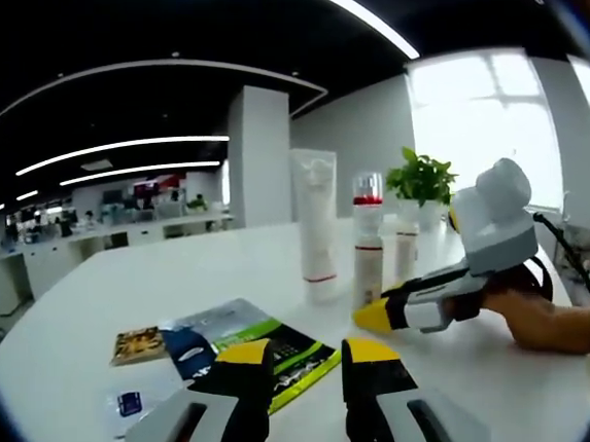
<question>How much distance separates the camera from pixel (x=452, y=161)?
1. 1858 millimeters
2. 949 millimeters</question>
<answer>1</answer>
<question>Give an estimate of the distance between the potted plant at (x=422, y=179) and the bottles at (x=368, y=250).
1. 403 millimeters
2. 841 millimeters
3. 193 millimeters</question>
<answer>2</answer>
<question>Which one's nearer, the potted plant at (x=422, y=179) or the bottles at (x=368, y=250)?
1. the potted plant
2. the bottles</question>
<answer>2</answer>
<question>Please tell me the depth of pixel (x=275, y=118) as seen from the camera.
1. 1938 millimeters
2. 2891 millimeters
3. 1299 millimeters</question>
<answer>2</answer>
